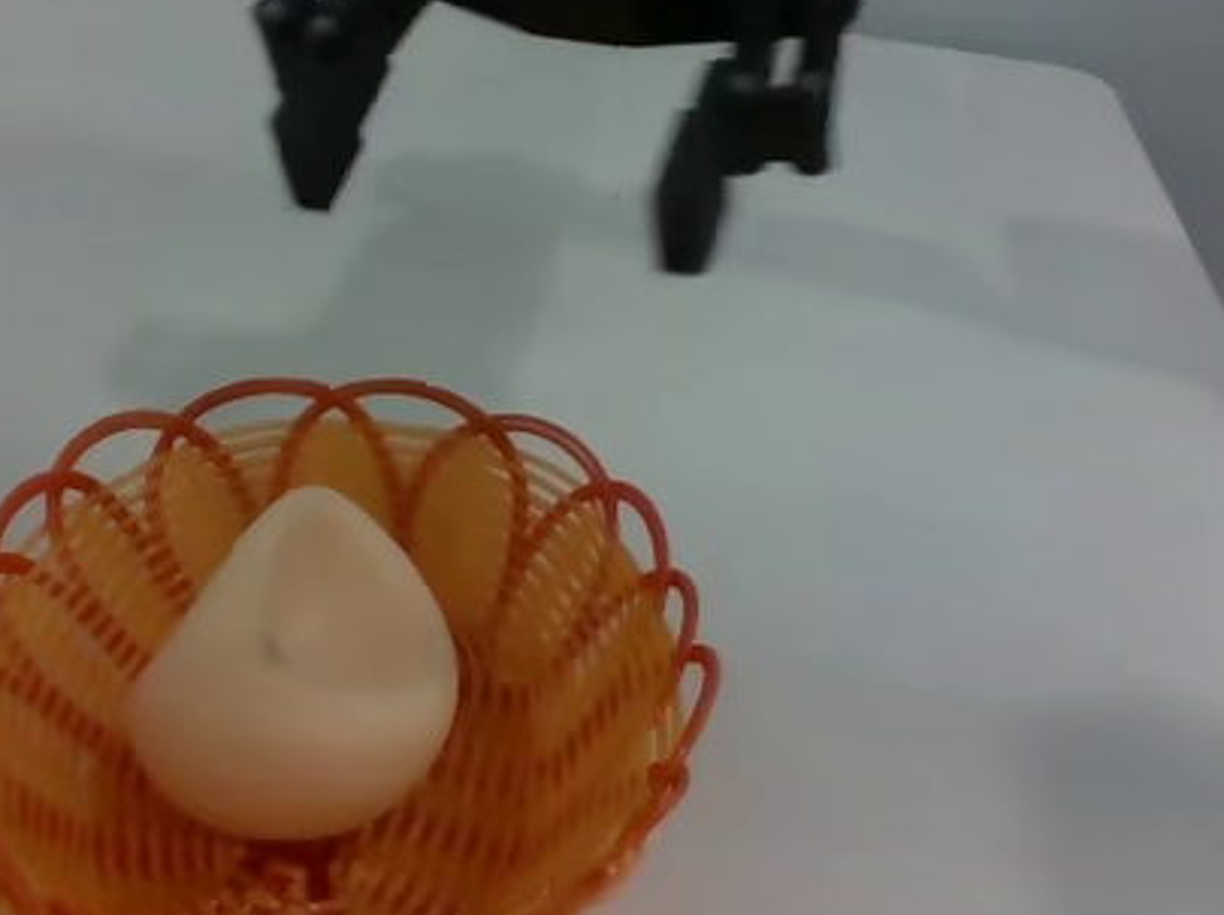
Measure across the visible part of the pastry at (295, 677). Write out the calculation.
True span ≈ 5.0 cm
Endpoints: (194, 603), (426, 773)
Span in the image = √((426 − 194)² + (773 − 603)²) = 288 px
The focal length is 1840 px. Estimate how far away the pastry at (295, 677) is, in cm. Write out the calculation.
Depth = focal length × true span / span in the image = 1840 × 5.0 / 288 = 31.9 cm
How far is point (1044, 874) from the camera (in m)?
0.366
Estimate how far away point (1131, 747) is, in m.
0.406
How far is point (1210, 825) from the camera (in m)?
0.385
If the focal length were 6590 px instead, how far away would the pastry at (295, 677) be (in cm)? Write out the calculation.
Depth = focal length × true span / span in the image = 6590 × 5.0 / 288 = 114.4 cm
